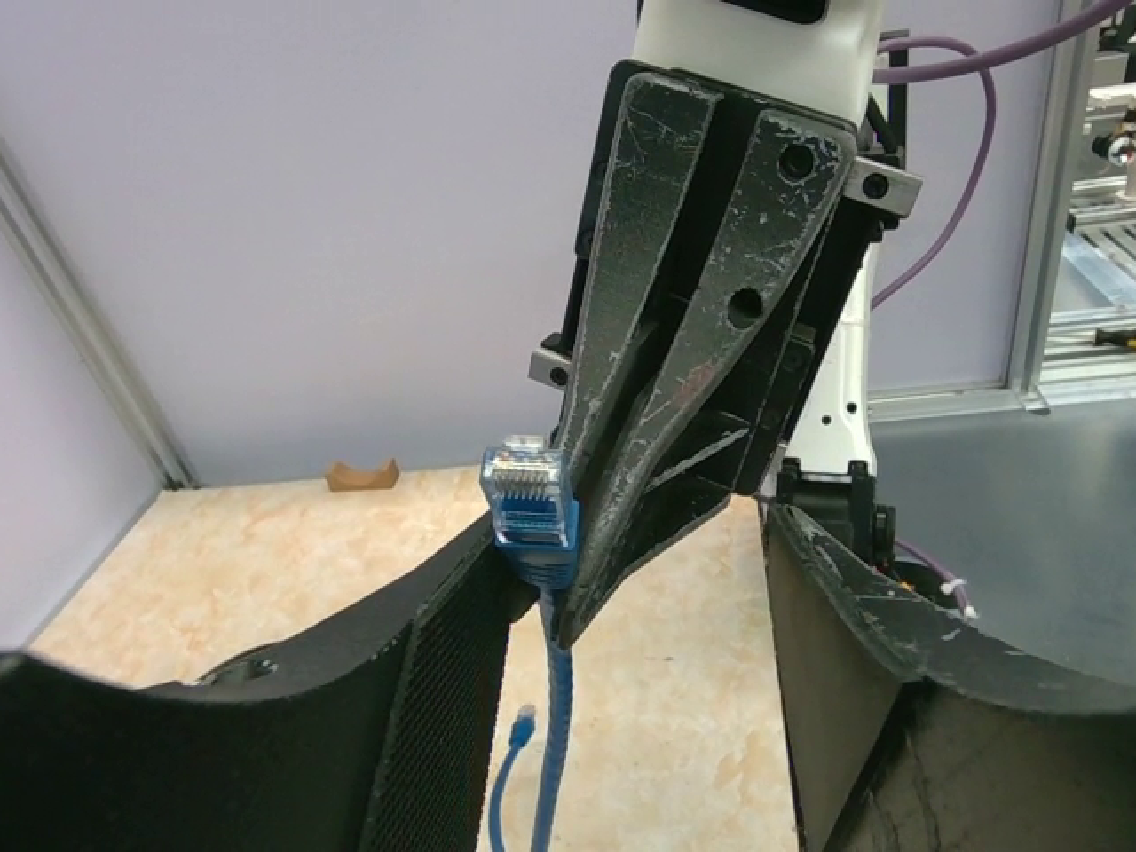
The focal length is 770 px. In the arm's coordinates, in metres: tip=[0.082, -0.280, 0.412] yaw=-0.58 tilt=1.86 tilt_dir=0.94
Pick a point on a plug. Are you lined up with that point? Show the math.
Plug: at (529, 497)
Going straight down, the gripper lands: below the image
Offset right in the image ≈ -0.013 m
Offset up in the image ≈ -0.022 m (as if seen from straight overhead; perspective puts the point's pixel above the landing spot)
Image right, in the arm's axes = (cos(yaw), sin(yaw)) = (cos(-0.58), sin(-0.58)) = (0.836, -0.548)
Image up, in the arm's axes = (-sin(yaw), cos(yaw)) = (0.548, 0.836)
Move = offset right × image right + offset up × image up = -0.013 × (0.836, -0.548) + (-0.022) × (0.548, 0.836) = (-0.023, -0.011) m
New position = tip + move = (0.082, -0.280) + (-0.023, -0.011) = (0.059, -0.291) m
Length of the move = √((-0.023)² + (-0.011)²) = 0.025 m
Lined up (within 0.02 m)? 0.025 ≥ 0.02, so no
